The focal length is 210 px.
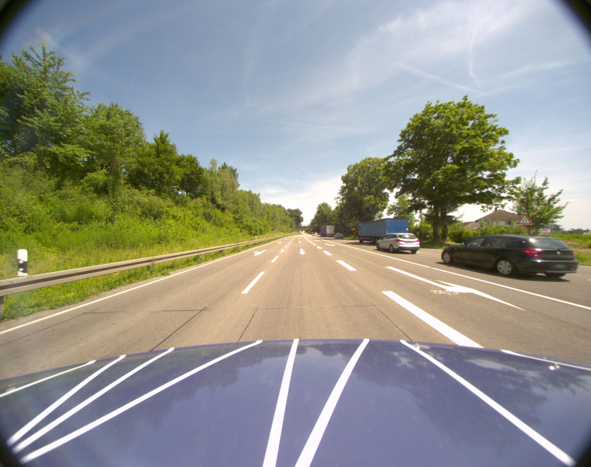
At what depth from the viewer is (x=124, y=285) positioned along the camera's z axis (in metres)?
6.92

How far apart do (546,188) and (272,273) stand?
26.1 meters

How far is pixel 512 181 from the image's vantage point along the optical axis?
67.2 ft

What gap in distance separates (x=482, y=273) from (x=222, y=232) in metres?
26.1

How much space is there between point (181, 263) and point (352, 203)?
41457mm

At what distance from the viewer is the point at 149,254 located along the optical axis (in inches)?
473

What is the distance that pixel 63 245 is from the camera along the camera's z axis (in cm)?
1027

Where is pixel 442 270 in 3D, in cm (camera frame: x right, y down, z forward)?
(595, 142, 845)

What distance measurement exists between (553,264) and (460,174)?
19.3m

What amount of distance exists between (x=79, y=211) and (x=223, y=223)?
21018 millimetres

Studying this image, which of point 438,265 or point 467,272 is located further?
point 438,265

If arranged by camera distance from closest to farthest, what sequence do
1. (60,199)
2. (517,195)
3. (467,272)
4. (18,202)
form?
(467,272)
(18,202)
(60,199)
(517,195)

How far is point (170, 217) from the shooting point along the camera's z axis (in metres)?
23.0

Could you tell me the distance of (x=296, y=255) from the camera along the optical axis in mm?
15222

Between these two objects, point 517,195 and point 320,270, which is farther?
point 517,195

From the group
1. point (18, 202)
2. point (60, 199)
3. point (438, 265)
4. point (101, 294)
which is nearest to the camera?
point (101, 294)

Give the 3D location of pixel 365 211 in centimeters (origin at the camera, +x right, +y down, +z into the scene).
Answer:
(1531, -548, 4645)

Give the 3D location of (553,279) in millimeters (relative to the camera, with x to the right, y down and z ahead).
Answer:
(7029, 1200, 5690)

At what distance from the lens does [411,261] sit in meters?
11.4

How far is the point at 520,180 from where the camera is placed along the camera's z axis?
20.0 m

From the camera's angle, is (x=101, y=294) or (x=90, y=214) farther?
(x=90, y=214)

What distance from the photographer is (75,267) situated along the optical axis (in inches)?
337

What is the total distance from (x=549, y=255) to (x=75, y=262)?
54.2ft
